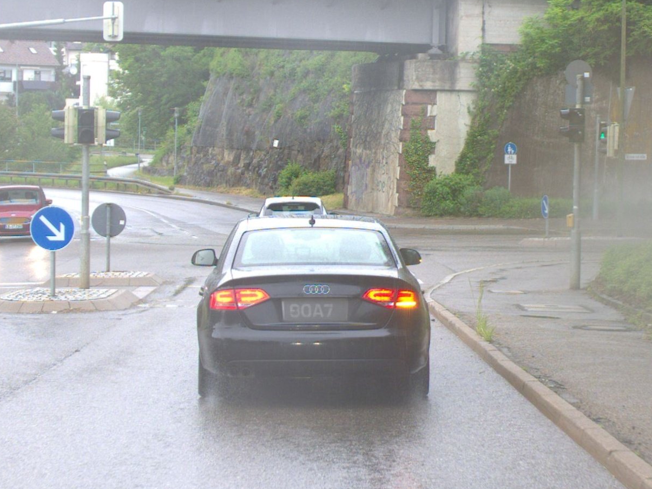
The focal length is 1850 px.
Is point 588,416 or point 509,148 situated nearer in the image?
point 588,416

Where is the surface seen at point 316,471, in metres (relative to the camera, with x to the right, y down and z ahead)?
(-0.06, 1.29, 10.64)

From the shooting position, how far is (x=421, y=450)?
12.9m

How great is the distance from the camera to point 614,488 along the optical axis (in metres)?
10.00

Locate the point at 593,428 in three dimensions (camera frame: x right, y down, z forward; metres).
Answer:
(1.71, 1.17, 11.88)

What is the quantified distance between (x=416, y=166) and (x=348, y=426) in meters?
52.5

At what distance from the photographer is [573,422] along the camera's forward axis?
12518 millimetres

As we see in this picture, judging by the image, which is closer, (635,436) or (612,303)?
(635,436)

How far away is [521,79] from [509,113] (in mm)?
1281

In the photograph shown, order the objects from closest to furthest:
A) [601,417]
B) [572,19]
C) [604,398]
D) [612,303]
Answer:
[601,417], [604,398], [612,303], [572,19]

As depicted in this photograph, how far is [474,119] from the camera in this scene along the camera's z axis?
64.4 metres

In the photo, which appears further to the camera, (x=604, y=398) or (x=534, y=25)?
(x=534, y=25)

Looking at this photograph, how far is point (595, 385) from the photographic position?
14734 millimetres

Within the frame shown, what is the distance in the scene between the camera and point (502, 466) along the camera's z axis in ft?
35.9

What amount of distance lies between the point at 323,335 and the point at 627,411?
7.21 feet

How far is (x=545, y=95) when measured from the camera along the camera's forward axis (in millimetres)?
63087

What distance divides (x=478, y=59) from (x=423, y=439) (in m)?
52.1

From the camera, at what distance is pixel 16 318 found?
24.4 metres

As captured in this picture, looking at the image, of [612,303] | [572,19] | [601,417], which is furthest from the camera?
[572,19]

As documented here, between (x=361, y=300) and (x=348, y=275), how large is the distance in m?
0.20

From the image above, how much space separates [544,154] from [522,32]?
15.1 feet

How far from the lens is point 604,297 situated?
91.6 feet

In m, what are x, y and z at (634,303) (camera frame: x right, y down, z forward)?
(4.17, 0.79, 25.01)
